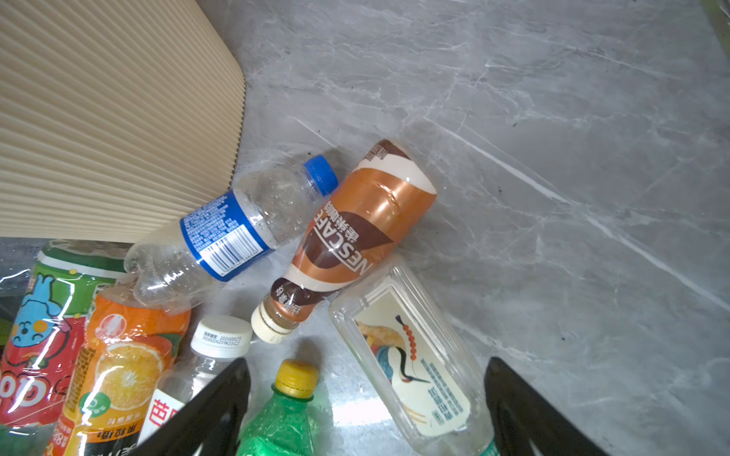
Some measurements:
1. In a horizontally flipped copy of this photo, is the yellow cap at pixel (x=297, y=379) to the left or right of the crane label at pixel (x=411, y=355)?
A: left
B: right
B: right
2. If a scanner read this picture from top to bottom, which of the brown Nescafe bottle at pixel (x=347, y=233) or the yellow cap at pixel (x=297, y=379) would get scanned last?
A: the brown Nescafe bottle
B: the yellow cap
B: the yellow cap
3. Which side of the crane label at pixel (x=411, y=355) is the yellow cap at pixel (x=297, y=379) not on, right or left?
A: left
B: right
B: right
